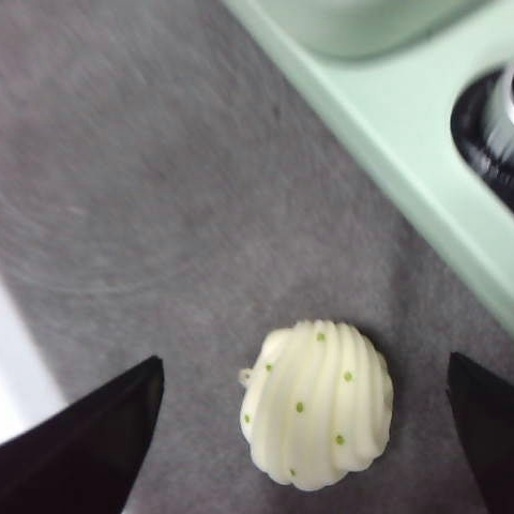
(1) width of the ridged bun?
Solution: 2.1 inches
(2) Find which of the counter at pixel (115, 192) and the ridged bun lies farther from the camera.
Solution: the counter
